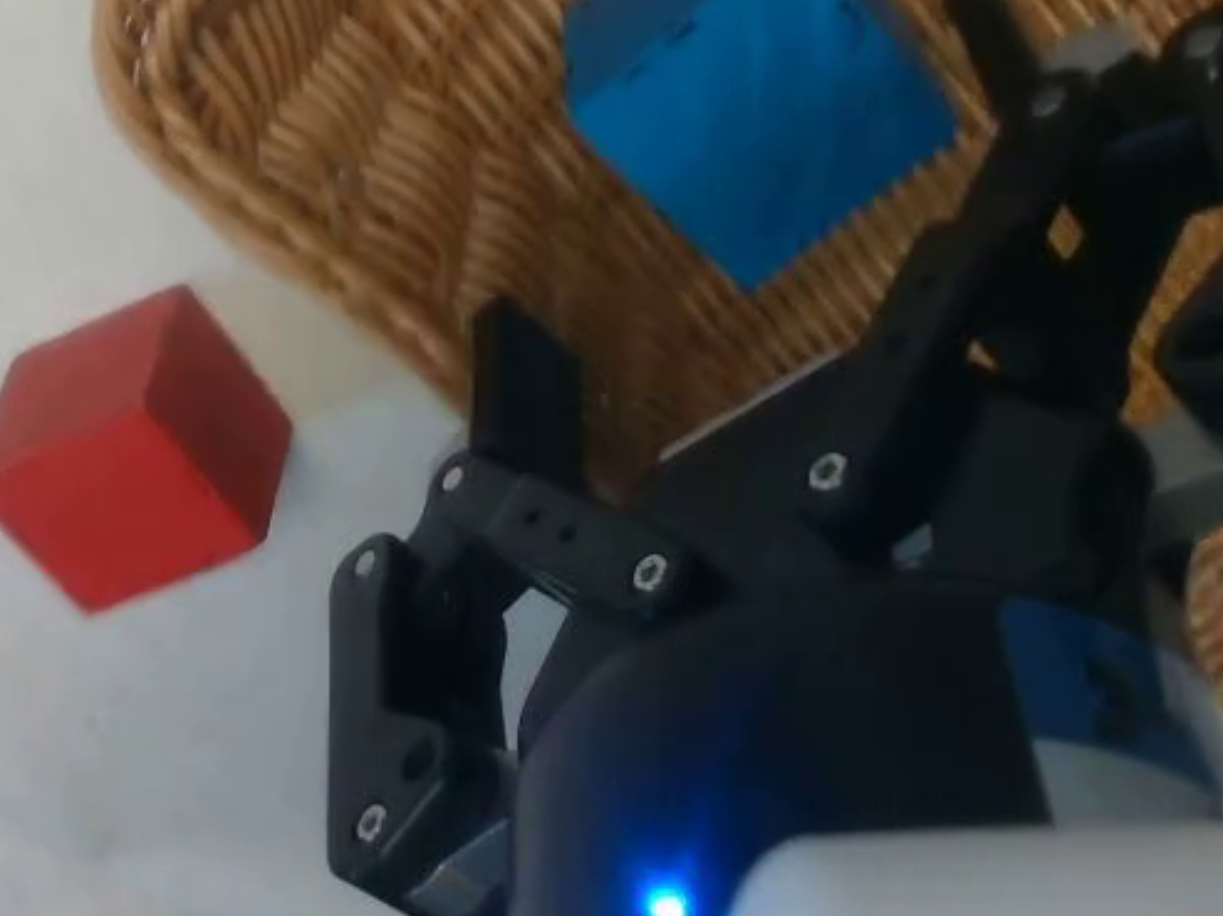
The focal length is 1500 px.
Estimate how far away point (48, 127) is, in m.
0.333
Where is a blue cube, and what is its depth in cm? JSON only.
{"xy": [763, 73], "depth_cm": 25.2}
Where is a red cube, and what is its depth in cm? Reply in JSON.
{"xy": [127, 446], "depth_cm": 32.5}
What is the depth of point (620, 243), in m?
0.337
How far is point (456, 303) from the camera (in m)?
0.297
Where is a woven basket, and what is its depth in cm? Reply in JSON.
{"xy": [335, 132], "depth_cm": 29.3}
